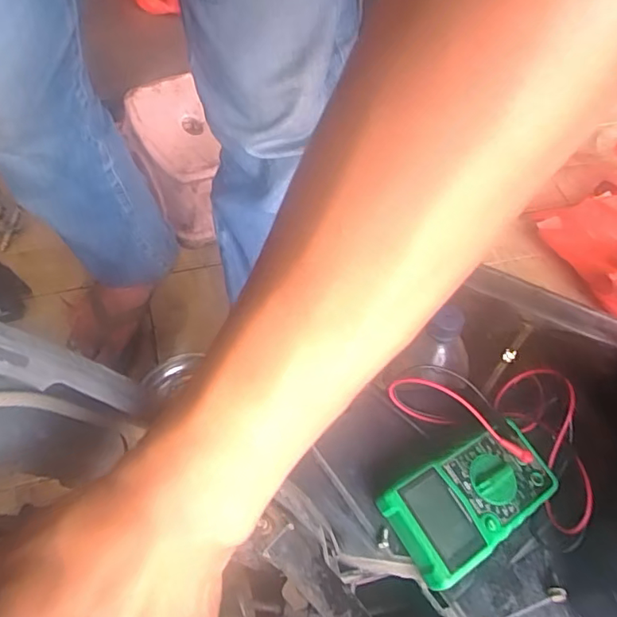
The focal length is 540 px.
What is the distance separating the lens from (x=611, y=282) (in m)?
0.900

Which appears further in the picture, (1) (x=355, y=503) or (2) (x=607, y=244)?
(2) (x=607, y=244)

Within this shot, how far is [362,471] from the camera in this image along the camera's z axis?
1.449 ft

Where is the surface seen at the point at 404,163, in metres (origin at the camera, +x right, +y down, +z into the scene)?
(0.025, -0.038, 0.142)

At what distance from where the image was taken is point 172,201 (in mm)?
879

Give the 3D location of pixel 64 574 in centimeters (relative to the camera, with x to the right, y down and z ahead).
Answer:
(-8.5, 9.2, 18.8)

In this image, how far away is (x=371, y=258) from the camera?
0.155m

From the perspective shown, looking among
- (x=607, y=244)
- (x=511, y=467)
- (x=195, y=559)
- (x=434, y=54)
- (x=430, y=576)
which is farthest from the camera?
(x=607, y=244)

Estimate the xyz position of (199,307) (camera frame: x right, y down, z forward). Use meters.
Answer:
(-0.181, -0.002, 0.897)

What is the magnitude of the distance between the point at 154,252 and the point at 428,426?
476 mm

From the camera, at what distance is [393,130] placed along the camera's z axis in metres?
0.142

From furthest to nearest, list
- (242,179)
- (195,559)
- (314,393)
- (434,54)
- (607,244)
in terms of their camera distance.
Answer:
(607,244), (242,179), (195,559), (314,393), (434,54)

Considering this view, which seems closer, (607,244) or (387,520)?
(387,520)

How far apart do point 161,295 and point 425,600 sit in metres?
0.635

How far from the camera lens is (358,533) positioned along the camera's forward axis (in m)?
0.413

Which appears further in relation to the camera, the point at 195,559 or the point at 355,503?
the point at 355,503

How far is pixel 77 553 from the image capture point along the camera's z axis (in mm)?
192

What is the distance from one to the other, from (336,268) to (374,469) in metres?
0.323

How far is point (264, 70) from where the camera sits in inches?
16.36

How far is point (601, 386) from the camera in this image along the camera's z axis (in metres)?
0.500

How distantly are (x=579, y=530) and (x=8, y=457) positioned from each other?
1.337 feet

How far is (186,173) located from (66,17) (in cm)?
41.2

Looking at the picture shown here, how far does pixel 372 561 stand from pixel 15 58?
464 millimetres
